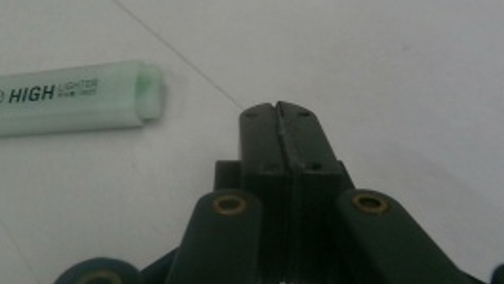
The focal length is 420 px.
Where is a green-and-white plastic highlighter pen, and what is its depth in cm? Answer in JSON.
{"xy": [94, 98], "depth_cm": 15.2}
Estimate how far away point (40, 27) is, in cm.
19.4
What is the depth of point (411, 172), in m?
0.138
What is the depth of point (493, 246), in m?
0.124
